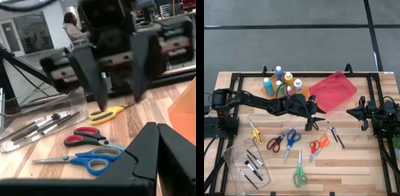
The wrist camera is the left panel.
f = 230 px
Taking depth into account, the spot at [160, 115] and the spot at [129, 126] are 0.08 meters apart.
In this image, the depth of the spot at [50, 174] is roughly 0.45 meters.
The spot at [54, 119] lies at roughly 0.66 meters from the camera.
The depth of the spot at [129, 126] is 0.54 meters.
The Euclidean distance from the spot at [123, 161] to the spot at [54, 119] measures 0.60 meters.
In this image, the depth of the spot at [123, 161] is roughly 0.07 meters.
